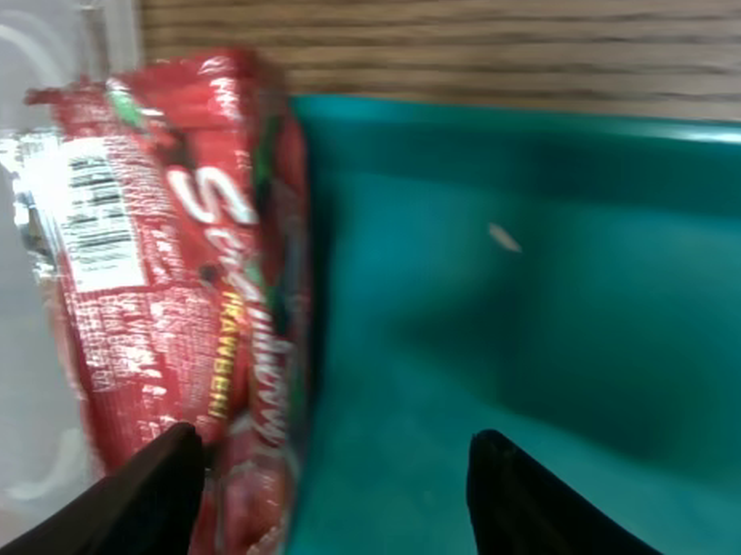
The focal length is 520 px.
**Question:** You're trying to reach the teal tray at (x=636, y=344). Move left or right?
**Answer:** right

**Question:** do i go right to grab the red snack wrapper at (x=167, y=189)? Reply YES or NO.
**Answer:** NO

**Question:** From the hand camera, give the red snack wrapper at (x=167, y=189)'s vertical offset from the gripper centerline. Round it.
**Answer:** 0.04 metres up

**Question:** What's the z-distance of the teal tray at (x=636, y=344) from the camera? Round it.
**Answer:** 0.10 metres

**Question:** What distance separates the red snack wrapper at (x=167, y=189) from the camera? Round it.
**Answer:** 0.09 metres

